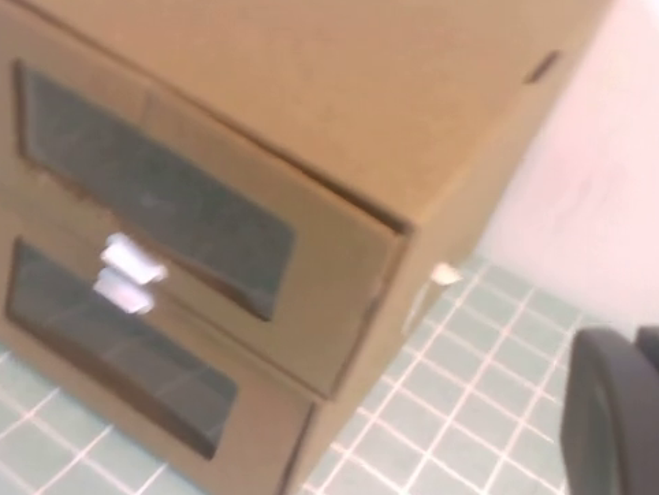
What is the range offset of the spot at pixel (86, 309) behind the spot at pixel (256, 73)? about 0.122 meters
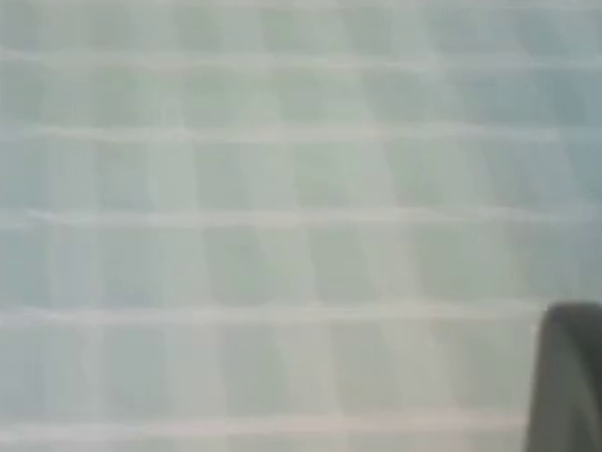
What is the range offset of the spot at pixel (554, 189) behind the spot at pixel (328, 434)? about 0.081 meters
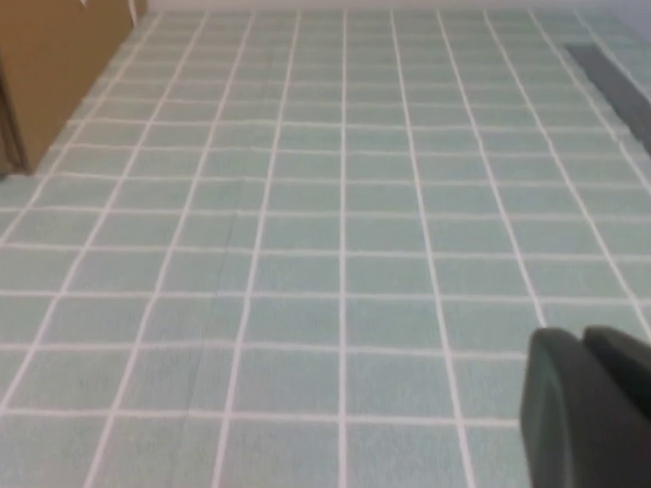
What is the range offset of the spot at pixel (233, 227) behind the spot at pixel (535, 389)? about 0.294 meters
